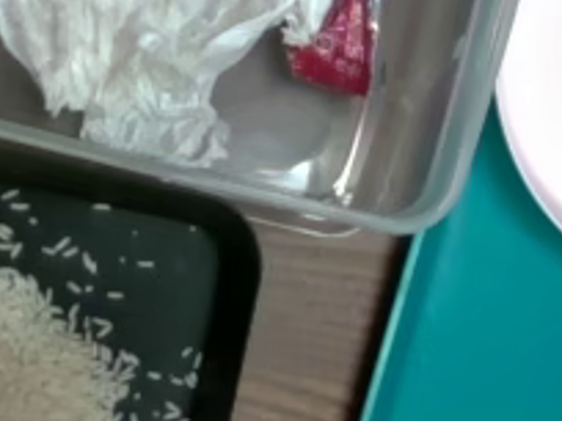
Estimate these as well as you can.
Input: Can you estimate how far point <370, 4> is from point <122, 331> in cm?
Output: roughly 15.7 cm
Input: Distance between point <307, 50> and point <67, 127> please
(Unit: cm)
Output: roughly 9.7 cm
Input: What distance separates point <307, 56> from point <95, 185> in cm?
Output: roughly 9.6 cm
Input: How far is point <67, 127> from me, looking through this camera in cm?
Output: roughly 34.6 cm
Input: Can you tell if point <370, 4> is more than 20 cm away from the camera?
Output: yes
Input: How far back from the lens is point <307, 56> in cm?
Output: roughly 33.8 cm
